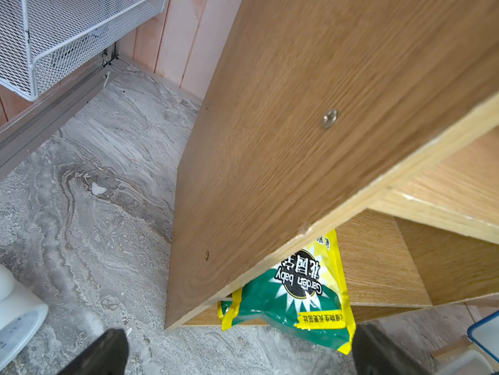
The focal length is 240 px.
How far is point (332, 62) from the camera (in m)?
0.109
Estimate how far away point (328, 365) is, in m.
0.391
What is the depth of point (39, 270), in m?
0.287
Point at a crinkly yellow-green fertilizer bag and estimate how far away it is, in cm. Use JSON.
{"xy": [297, 296], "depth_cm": 19.3}
